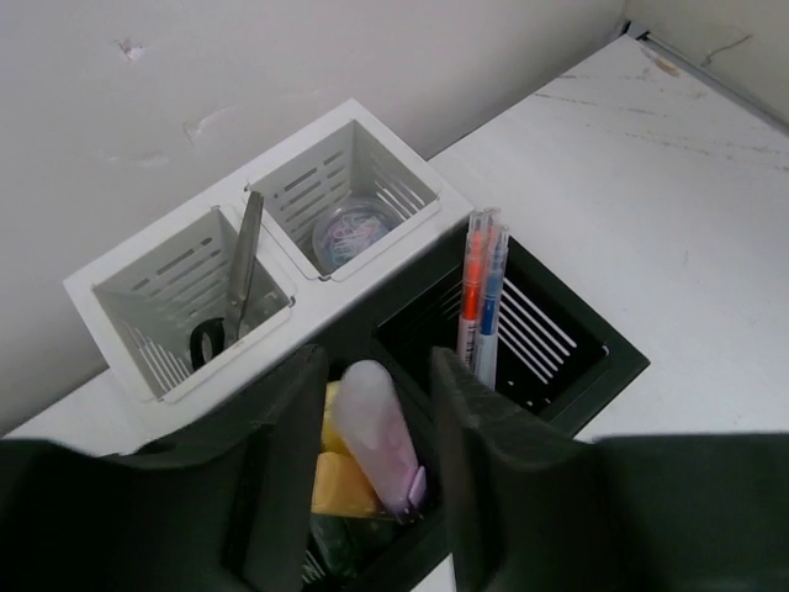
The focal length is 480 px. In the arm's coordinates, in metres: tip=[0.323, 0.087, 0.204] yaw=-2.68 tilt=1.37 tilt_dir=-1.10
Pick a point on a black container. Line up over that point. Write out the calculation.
Black container: pixel (617, 363)
Going straight down, the gripper lands at: (401, 460)
Offset right in the picture ≈ 0.098 m
Offset up in the picture ≈ 0.018 m
Picture right, in the arm's axes = (cos(yaw), sin(yaw)) = (cos(-2.68), sin(-2.68)) = (-0.895, -0.445)
Picture up, in the arm's axes = (-sin(yaw), cos(yaw)) = (0.445, -0.895)
Move = offset right × picture right + offset up × picture up = 0.098 × (-0.895, -0.445) + 0.018 × (0.445, -0.895) = (-0.080, -0.060) m
Target = tip + move = (0.323, 0.087) + (-0.080, -0.060) = (0.243, 0.027) m
Distance to move = √((-0.080)² + (-0.060)²) = 0.100 m
Lined up before moving (within 0.02 m)? 0.100 ≥ 0.02, so no
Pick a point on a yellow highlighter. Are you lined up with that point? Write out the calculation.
Yellow highlighter: pixel (339, 485)
Going straight down, the gripper lands at: (401, 460)
Offset right in the picture ≈ -0.020 m
Offset up in the picture ≈ -0.030 m
Picture right, in the arm's axes = (cos(yaw), sin(yaw)) = (cos(-2.68), sin(-2.68)) = (-0.895, -0.445)
Picture up, in the arm's axes = (-sin(yaw), cos(yaw)) = (0.445, -0.895)
Move = offset right × picture right + offset up × picture up = -0.020 × (-0.895, -0.445) + (-0.030) × (0.445, -0.895) = (0.005, 0.036) m
Target = tip + move = (0.323, 0.087) + (0.005, 0.036) = (0.328, 0.123) m
Distance to move = √(0.005² + 0.036²) = 0.036 m
Lined up (within 0.02 m)? 0.036 ≥ 0.02, so no
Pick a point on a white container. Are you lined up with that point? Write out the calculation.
White container: pixel (359, 290)
Going straight down, the gripper lands at: (401, 460)
Offset right in the picture ≈ -0.015 m
Offset up in the picture ≈ 0.057 m
Picture right, in the arm's axes = (cos(yaw), sin(yaw)) = (cos(-2.68), sin(-2.68)) = (-0.895, -0.445)
Picture up, in the arm's axes = (-sin(yaw), cos(yaw)) = (0.445, -0.895)
Move = offset right × picture right + offset up × picture up = -0.015 × (-0.895, -0.445) + 0.057 × (0.445, -0.895) = (0.039, -0.044) m
Target = tip + move = (0.323, 0.087) + (0.039, -0.044) = (0.362, 0.043) m
Distance to move = √(0.039² + (-0.044)²) = 0.059 m
Lined up (within 0.02 m)? 0.059 ≥ 0.02, so no
